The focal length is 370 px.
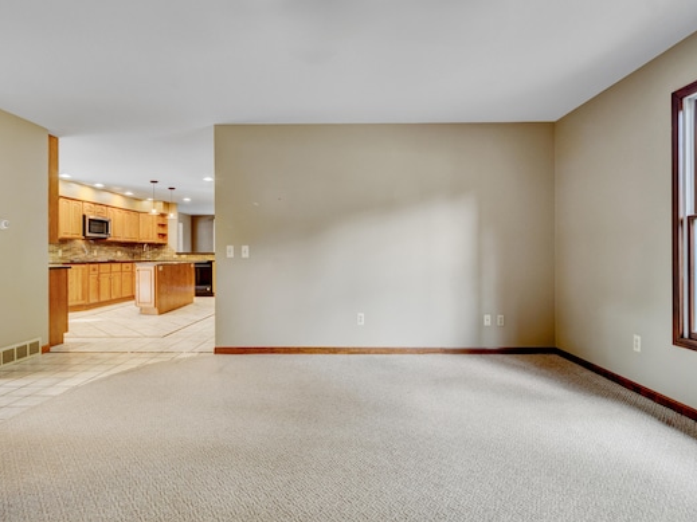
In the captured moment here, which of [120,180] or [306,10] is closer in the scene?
[306,10]

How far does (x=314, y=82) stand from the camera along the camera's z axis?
2925mm

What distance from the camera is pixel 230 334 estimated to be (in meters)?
3.85

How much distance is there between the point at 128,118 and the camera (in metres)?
3.67

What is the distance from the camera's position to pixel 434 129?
3878 millimetres

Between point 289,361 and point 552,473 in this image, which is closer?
point 552,473

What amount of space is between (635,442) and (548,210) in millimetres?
2405

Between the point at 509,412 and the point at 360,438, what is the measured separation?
3.42 ft

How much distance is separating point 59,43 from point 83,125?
1773mm

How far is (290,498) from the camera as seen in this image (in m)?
1.57

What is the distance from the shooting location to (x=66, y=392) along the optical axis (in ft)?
9.20

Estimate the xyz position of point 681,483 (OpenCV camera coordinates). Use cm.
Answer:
(148, 99, 169)

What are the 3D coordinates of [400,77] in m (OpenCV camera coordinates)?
(0.40, -1.40, 2.85)

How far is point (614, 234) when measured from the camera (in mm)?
3041

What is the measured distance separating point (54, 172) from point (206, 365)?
285 cm

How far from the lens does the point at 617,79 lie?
295 centimetres

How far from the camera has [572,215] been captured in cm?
359

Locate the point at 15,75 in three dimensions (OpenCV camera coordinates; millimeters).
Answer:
(-2498, -1389, 2765)

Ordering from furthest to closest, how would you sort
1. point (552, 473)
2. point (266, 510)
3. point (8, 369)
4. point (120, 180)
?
point (120, 180) → point (8, 369) → point (552, 473) → point (266, 510)

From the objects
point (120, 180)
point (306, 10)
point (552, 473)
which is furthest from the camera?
point (120, 180)

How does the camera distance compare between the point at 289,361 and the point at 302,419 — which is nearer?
the point at 302,419

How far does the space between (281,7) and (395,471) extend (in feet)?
8.15

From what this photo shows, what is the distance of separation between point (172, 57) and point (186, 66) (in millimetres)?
133
